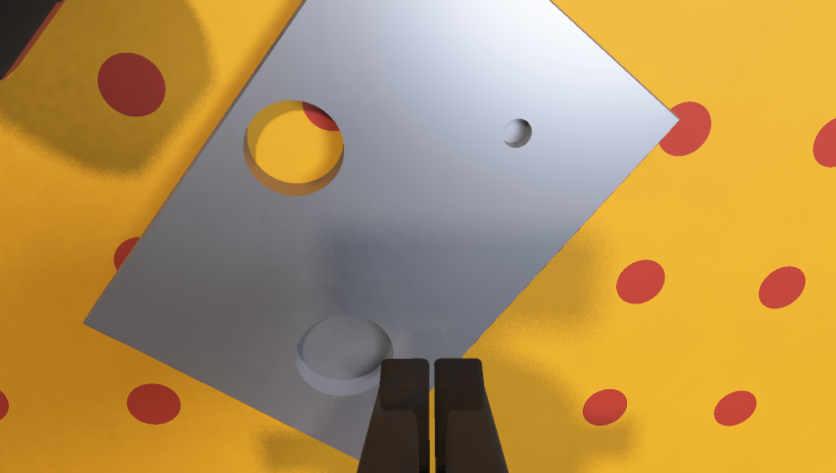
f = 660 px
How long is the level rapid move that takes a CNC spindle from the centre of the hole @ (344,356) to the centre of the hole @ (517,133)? About 2.9 inches
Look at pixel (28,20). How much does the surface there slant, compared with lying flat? About 82°
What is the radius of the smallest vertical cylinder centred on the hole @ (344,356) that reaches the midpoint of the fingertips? About 1.4 inches
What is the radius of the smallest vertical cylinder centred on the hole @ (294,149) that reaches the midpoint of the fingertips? About 1.4 inches
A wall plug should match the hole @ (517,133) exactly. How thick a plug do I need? About 0.3 inches
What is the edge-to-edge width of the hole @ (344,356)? About 1.0 inches
